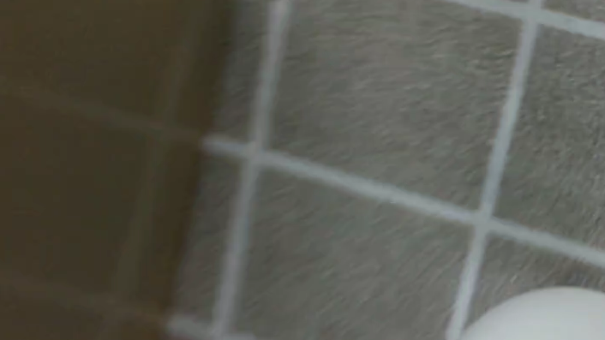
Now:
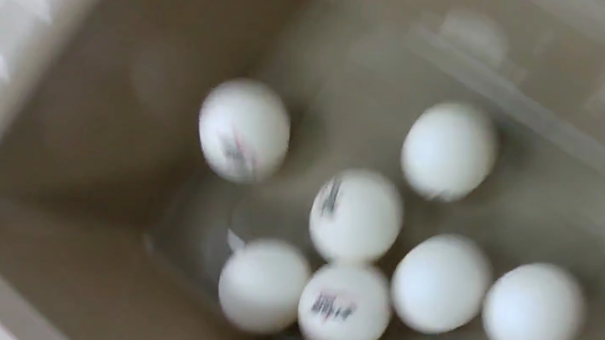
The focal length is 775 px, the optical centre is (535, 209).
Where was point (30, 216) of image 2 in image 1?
out of view
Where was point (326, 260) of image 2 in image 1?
out of view
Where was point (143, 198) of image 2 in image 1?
out of view
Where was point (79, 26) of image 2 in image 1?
out of view
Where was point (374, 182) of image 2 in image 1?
out of view
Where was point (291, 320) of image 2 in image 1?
out of view
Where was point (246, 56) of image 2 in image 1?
out of view
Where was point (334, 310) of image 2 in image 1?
out of view
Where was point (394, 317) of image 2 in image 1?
out of view
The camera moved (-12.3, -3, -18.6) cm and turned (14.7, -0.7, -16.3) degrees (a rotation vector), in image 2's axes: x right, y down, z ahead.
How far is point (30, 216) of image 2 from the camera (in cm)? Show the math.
Same point in image 1: out of view, so can't triangulate
Depth by eye ≈ 35.6 cm
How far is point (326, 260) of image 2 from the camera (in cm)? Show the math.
Same point in image 1: out of view, so can't triangulate
Depth by eye ≈ 37.6 cm
